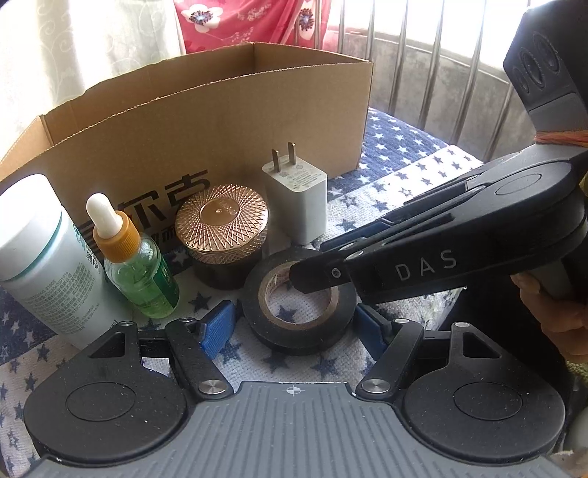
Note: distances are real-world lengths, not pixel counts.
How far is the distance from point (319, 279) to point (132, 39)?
1029 millimetres

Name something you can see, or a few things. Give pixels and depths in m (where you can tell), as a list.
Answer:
- gold-lidded jar [222,228]: 0.149 m
- green dropper bottle [139,279]: 0.126 m
- white bottle [44,257]
- black tape roll [300,332]: 0.123 m
- white charger plug [297,191]: 0.156 m
- open cardboard box [220,121]: 0.171 m

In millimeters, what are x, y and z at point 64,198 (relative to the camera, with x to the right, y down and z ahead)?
(-145, -24, 129)

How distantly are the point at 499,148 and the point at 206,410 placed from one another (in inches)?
41.16

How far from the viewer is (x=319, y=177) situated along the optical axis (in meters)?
0.16

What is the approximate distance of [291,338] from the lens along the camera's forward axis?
122mm

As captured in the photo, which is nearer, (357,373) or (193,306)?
(357,373)

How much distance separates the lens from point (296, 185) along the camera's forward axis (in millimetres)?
160

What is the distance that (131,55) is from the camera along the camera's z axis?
65.7 centimetres

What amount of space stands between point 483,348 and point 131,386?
105mm

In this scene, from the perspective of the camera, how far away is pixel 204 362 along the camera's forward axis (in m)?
0.07

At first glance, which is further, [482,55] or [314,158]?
[482,55]

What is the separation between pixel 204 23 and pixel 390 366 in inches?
57.46

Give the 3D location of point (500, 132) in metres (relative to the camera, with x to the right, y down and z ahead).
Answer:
(0.704, -0.352, 0.672)

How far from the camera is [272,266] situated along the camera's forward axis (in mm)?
153

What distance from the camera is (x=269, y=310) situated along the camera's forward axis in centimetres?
13.3

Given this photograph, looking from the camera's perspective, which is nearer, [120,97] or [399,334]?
[399,334]

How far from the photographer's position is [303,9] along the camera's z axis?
35.83 inches
